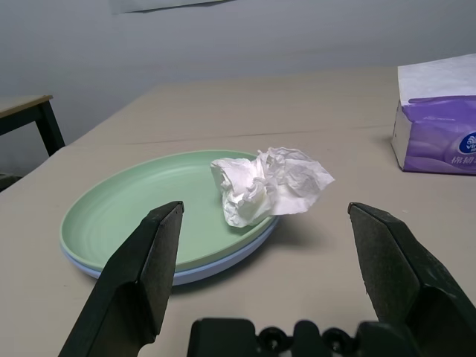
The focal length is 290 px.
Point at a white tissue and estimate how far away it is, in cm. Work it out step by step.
Pixel: (278, 184)
Edge pixels: (222, 195), (324, 169)
Size in pixels = sqrt((324 - 222)**2 + (195 - 169)**2) = 105 px
Actual size ~ 7.4 cm
Depth = focal length * actual size / size in pixels = 290 * 7.4 / 105 = 20.4 cm
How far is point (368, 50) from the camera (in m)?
1.22
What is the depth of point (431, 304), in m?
0.07
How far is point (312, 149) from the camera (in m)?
0.39
